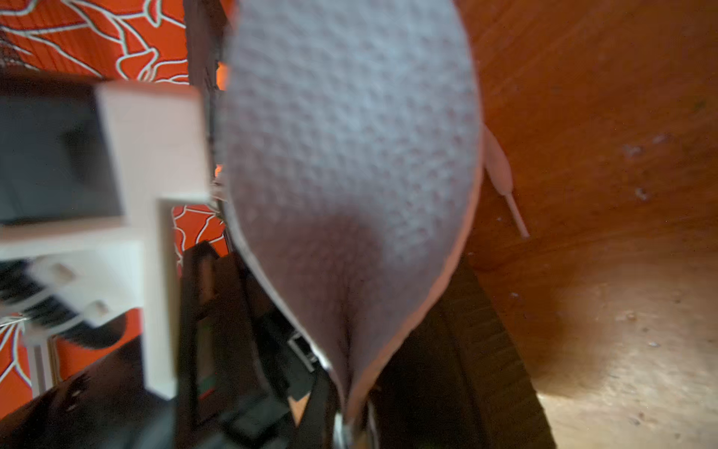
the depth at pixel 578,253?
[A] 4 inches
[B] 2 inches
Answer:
[A] 4 inches
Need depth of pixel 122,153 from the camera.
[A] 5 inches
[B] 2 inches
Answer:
[B] 2 inches
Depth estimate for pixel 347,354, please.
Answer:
3 inches.
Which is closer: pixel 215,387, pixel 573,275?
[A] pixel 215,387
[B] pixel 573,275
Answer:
[A] pixel 215,387
